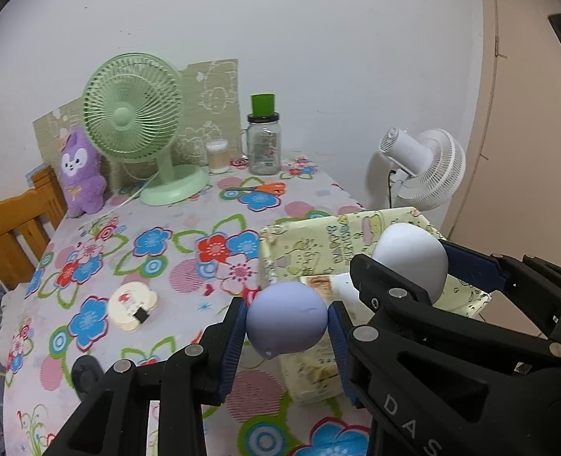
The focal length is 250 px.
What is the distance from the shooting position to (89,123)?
12.56 inches

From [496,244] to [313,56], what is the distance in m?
1.081

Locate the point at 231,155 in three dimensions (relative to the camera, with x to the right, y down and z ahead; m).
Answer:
(-0.135, -0.199, 0.643)

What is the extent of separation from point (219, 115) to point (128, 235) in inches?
14.78

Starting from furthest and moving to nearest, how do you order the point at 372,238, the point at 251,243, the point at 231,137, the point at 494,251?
the point at 494,251 → the point at 231,137 → the point at 251,243 → the point at 372,238

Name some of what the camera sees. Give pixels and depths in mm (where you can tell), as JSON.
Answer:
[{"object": "green fan", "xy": [139, 122], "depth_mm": 338}, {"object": "round cream case", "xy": [131, 308], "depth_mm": 267}, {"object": "yellow fabric basket", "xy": [306, 242], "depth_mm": 260}, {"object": "jar", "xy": [263, 142], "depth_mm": 519}, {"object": "wooden chair", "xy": [8, 234]}, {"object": "purple plush", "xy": [81, 174], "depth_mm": 429}]

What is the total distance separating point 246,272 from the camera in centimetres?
33.0

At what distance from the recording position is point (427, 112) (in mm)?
744

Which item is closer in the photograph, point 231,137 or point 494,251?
point 231,137

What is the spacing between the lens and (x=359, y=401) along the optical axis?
0.197 feet

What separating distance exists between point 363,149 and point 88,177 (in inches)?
32.23

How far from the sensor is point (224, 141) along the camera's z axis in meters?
0.564

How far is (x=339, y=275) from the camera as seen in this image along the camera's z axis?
0.971 ft

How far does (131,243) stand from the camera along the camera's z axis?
0.383 m

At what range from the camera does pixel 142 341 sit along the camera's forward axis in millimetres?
239

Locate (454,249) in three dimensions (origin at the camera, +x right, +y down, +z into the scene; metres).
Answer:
(0.102, 0.011, 0.117)

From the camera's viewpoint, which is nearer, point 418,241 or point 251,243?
point 418,241

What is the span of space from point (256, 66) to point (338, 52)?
24.1cm
